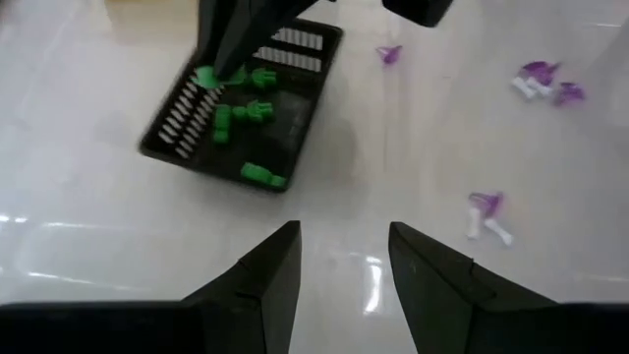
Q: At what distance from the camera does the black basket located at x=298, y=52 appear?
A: 29.1 centimetres
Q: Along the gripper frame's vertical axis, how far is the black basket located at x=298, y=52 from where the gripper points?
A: Up: 6.6 centimetres
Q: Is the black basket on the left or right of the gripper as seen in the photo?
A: Left
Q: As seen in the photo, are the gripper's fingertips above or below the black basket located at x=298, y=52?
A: Below
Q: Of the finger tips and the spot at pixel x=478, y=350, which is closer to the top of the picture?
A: The finger tips
